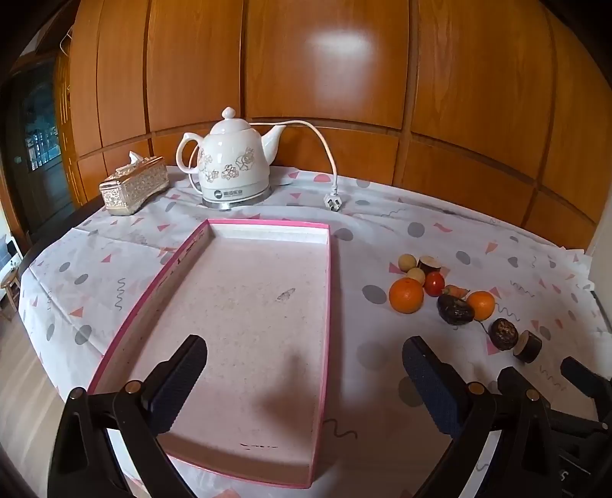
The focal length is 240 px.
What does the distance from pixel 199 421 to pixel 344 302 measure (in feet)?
0.59

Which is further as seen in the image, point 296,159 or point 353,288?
point 296,159

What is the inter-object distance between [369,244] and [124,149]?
90.9cm

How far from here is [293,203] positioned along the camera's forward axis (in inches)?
17.00

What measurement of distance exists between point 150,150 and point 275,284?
70.9cm

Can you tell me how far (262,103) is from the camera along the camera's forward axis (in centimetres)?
44.7

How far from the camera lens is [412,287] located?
22.6 centimetres

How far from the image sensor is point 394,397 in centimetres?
16.2

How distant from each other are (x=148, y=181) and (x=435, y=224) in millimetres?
657

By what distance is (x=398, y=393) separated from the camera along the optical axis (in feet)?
0.54

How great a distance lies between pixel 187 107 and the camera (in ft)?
1.58

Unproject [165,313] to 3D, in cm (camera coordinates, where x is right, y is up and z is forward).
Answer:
(-15.0, -5.0, 21.9)

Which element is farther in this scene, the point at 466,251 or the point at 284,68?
the point at 284,68

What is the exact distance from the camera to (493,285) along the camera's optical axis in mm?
287

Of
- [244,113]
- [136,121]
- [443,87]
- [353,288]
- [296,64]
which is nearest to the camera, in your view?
[353,288]

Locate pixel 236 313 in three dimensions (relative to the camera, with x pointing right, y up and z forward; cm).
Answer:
(-6.8, -4.6, 22.7)

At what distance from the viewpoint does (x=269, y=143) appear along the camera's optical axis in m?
0.40

